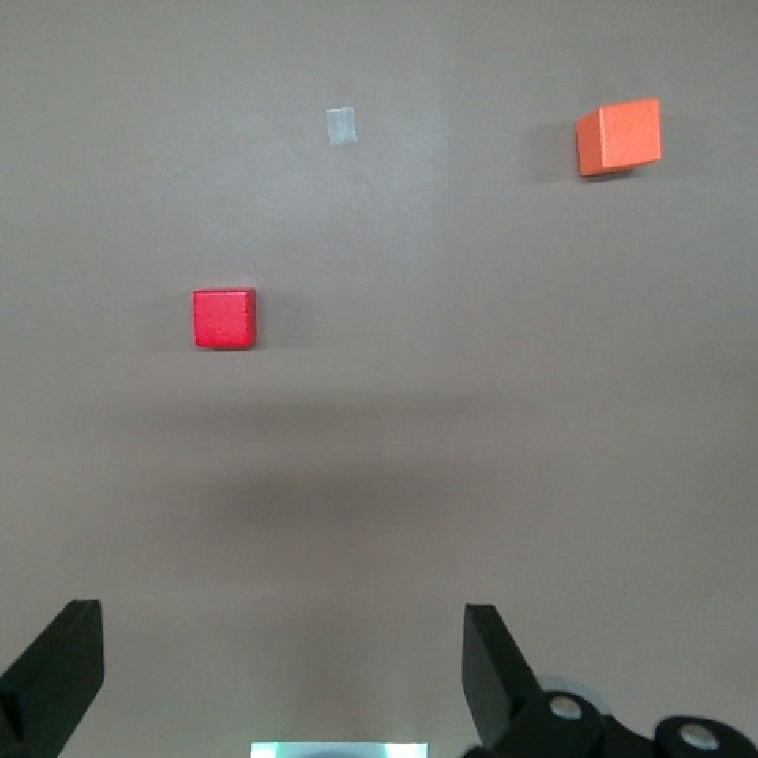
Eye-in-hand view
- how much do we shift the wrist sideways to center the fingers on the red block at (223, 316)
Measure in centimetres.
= 7.8 to the left
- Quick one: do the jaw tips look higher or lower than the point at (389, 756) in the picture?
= higher
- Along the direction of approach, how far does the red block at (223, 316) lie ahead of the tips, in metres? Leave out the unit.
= 0.377
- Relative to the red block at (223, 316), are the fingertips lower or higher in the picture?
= lower
